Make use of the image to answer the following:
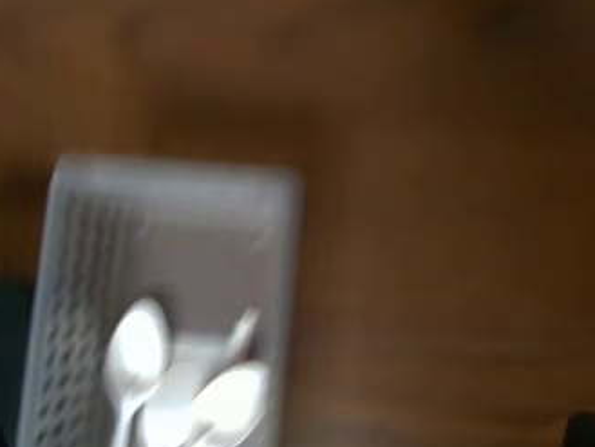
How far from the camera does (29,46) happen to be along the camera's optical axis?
412mm

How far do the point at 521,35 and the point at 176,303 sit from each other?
28.2cm

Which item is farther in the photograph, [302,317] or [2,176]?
[2,176]

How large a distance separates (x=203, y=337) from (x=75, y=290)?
0.296 ft

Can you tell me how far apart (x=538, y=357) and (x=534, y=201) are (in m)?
0.096

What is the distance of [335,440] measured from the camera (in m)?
0.362

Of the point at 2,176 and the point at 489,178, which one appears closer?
the point at 489,178

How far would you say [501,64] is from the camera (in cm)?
38.5

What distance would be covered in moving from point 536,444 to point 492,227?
134mm

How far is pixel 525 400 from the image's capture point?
357mm

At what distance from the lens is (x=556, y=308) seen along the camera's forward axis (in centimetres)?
36.3

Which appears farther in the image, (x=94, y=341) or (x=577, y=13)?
(x=577, y=13)

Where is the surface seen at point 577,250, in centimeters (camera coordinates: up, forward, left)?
(-1.7, 36.7, -17.2)

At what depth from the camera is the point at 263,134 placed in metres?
0.391

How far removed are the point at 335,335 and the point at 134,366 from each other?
0.129 metres

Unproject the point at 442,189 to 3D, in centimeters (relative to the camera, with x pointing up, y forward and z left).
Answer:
(2.2, 37.8, -9.1)

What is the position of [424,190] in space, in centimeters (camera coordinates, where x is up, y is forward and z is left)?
(2.0, 37.9, -8.0)

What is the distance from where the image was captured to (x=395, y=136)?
0.384 metres

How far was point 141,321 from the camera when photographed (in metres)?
0.363

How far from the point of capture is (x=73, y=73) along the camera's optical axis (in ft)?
1.336

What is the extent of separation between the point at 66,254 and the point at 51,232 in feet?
0.060
